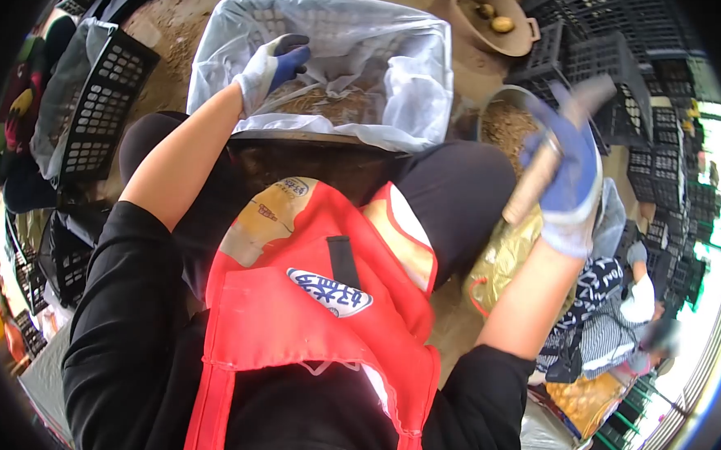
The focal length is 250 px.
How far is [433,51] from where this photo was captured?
1.373ft

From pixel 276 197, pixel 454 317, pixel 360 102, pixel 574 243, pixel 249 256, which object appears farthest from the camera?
pixel 454 317

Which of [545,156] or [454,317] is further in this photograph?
[454,317]

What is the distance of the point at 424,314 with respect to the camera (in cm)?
38.2

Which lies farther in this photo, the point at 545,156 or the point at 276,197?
the point at 276,197

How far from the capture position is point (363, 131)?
44.9 centimetres

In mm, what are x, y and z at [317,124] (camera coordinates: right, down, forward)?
(-83, -193, 454)

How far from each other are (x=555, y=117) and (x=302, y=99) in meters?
0.635

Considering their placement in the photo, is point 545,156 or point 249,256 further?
point 249,256

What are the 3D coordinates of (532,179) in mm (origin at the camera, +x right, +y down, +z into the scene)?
(177, -47, 212)

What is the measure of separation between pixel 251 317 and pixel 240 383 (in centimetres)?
6.4

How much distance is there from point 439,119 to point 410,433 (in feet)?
1.577

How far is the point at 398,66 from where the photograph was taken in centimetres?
47.1

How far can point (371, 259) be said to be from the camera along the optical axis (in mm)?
391

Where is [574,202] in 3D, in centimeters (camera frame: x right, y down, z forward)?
(19.0, -2.0, 16.3)

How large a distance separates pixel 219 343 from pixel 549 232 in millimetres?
331

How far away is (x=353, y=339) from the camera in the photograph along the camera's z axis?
0.175 metres

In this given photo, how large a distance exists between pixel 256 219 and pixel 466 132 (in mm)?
709

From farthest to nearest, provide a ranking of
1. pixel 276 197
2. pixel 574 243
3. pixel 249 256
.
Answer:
1. pixel 276 197
2. pixel 249 256
3. pixel 574 243

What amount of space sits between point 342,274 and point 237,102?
0.268m

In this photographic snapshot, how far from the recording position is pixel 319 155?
69.1cm

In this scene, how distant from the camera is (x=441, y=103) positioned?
423 millimetres

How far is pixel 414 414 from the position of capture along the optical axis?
0.520 ft
